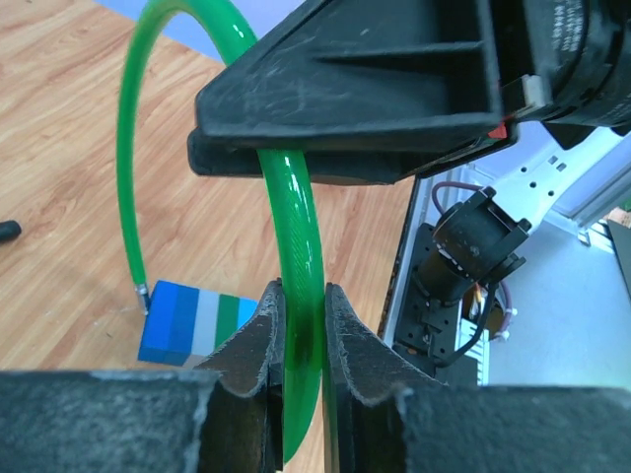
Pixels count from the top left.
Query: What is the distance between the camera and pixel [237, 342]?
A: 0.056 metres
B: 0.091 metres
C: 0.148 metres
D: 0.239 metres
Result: B
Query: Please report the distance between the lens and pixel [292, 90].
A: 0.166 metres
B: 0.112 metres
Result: B
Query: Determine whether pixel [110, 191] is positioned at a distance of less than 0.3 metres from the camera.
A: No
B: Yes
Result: A
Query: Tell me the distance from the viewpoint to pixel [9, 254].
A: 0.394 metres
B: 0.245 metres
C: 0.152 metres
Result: A
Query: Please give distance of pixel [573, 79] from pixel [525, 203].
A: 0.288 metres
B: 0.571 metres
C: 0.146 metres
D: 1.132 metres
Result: A
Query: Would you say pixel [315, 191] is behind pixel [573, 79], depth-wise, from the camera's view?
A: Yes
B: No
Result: A
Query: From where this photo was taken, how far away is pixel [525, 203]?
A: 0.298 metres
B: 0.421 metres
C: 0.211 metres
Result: B
